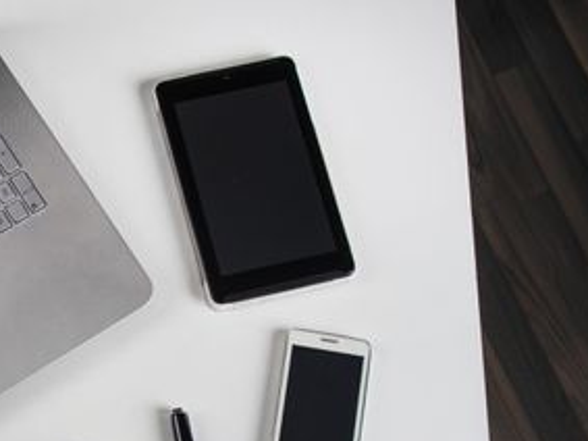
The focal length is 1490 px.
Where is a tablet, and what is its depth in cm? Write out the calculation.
Location: (254, 182)
Edge pixels: (217, 71), (289, 288)
Span in the image = √((289 - 217)² + (288 - 71)²) = 229 px
Physical span ≈ 18.6 cm
Depth = focal length · physical span / span in the image = 1490 · 18.6 / 229 = 121.0 cm
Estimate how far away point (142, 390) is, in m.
1.209
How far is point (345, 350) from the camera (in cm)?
120.2
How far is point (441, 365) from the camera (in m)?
1.212
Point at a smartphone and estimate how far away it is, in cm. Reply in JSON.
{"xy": [321, 412], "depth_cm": 119.1}
